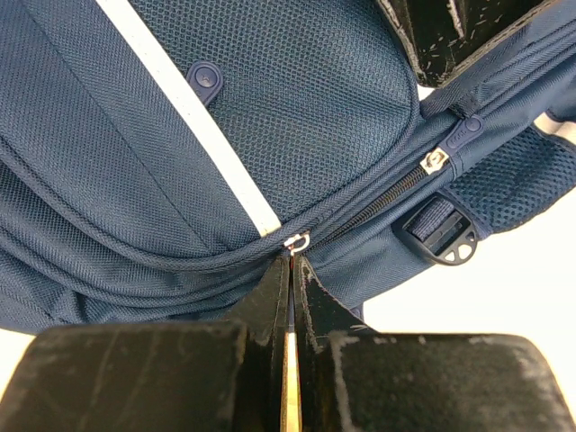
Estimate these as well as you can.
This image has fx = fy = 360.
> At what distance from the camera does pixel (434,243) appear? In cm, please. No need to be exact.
The camera is separated from pixel (434,243) by 18 cm.
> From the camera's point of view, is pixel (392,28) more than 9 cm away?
Yes.
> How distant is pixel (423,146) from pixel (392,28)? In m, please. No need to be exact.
A straight line from pixel (392,28) to pixel (423,146) would be 0.06 m long.
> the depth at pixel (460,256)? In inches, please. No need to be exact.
The camera is separated from pixel (460,256) by 7 in.
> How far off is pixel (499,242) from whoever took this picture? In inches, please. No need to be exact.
From the viewpoint of this photo, pixel (499,242) is 10 in away.
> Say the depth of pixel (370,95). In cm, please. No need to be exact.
The camera sees pixel (370,95) at a depth of 16 cm.
